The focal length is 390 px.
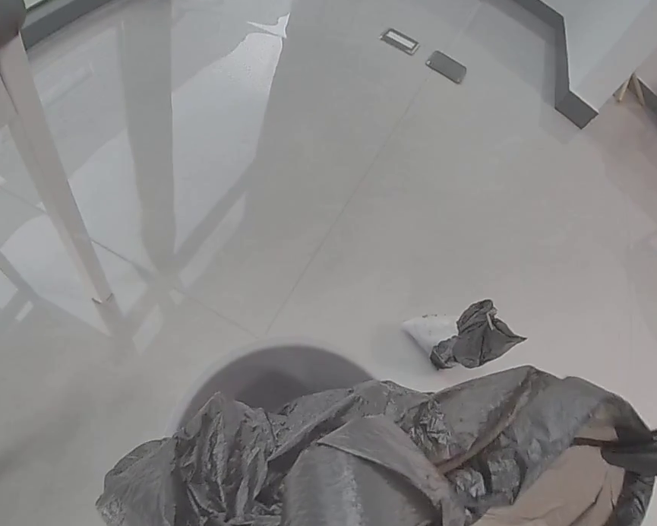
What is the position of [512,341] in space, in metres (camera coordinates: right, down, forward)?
(0.261, 0.101, 0.528)

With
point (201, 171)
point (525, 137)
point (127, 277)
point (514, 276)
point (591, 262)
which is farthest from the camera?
point (525, 137)

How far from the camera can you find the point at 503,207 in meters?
0.952

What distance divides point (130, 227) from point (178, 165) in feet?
0.546

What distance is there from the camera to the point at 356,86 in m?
1.024

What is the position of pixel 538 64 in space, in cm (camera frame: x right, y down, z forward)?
(92.3, -90.1, 162.1)

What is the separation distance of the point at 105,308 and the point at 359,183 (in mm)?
543

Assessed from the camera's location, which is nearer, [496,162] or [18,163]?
[18,163]

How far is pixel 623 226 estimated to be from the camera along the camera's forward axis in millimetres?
1170

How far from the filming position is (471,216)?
89.0 cm

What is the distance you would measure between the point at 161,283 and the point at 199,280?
0.198 ft

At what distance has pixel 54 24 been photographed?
0.837m

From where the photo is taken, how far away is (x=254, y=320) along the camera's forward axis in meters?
0.599

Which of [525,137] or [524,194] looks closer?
[524,194]

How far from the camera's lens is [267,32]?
41.76 inches

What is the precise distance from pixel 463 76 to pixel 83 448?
1.425 meters

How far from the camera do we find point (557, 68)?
5.402 ft

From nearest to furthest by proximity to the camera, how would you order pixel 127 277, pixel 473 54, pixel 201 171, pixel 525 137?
1. pixel 127 277
2. pixel 201 171
3. pixel 525 137
4. pixel 473 54

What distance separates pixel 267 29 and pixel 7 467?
119.5 cm

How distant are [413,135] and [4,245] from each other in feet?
2.963

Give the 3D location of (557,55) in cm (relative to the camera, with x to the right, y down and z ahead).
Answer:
(113.7, -107.3, 179.3)

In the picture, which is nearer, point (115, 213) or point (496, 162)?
point (115, 213)

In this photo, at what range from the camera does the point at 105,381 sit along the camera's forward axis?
1.570ft
